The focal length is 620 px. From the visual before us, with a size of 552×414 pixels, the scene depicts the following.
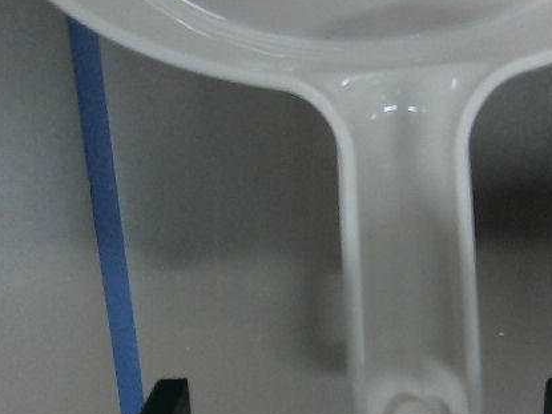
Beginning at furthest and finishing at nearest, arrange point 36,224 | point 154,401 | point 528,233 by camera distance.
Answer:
point 36,224
point 528,233
point 154,401

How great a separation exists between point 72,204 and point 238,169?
2.41 inches

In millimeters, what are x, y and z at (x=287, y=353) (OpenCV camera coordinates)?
(4, 54, 229)

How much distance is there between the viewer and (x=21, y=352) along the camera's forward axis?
242mm

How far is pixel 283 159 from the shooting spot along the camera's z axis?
21.4 cm

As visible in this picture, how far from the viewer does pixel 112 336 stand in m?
0.236

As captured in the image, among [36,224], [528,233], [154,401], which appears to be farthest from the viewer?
[36,224]

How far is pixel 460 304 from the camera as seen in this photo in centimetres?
15.6

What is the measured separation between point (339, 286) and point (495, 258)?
0.183 feet

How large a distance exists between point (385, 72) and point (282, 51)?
5.7 centimetres

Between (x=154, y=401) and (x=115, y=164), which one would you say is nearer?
(x=154, y=401)

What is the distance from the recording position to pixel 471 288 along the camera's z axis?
6.42 inches

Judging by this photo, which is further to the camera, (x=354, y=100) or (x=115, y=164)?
(x=115, y=164)

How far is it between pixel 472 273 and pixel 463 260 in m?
0.011

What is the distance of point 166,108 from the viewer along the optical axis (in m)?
0.216

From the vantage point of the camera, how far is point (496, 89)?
0.201 m

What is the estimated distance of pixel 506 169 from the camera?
206 millimetres

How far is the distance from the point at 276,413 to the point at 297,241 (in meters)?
0.069

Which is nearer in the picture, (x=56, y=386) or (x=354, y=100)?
(x=354, y=100)

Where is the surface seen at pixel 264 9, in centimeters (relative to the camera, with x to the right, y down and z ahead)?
(-0.4, -6.2, 20.0)

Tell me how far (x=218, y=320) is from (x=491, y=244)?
0.102 metres

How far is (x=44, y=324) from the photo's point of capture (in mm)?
238

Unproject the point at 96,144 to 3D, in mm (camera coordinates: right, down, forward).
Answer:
(-62, -21, 221)
